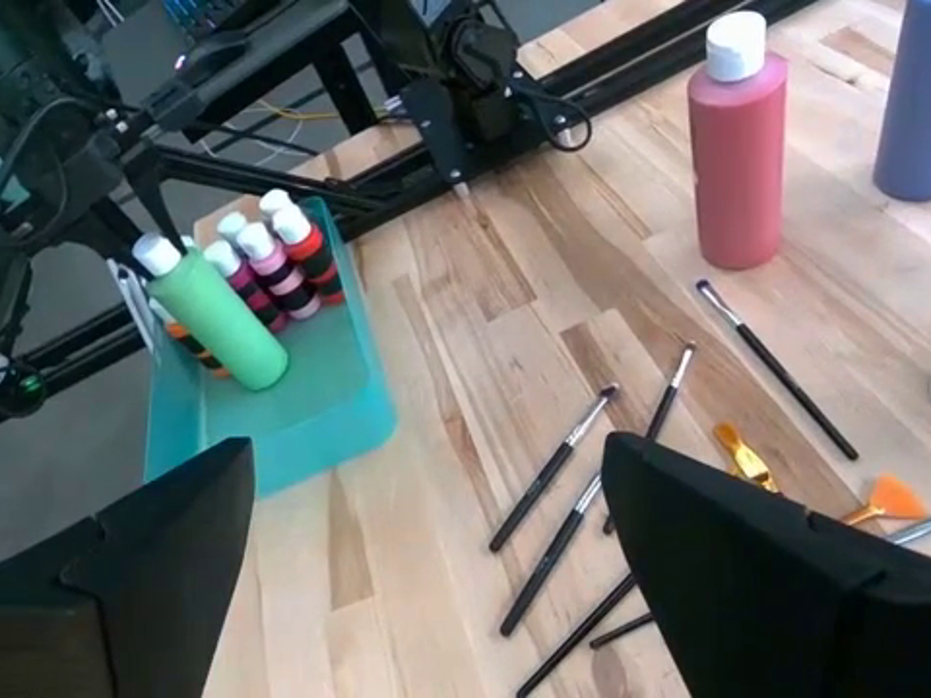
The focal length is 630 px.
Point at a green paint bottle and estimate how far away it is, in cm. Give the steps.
Position in the image: (189, 287)
Endpoints: (189, 329), (230, 288)
Size in pixels = sqrt((230 - 189)^2 + (329 - 288)^2) = 58 px
True size: about 4.5 cm
Depth = focal length * true size / size in pixels = 630 * 4.5 / 58 = 48.9 cm
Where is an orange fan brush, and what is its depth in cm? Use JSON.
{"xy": [897, 503], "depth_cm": 31.3}
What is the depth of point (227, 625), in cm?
43.3
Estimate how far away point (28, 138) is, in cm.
35.9
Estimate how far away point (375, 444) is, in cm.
46.9
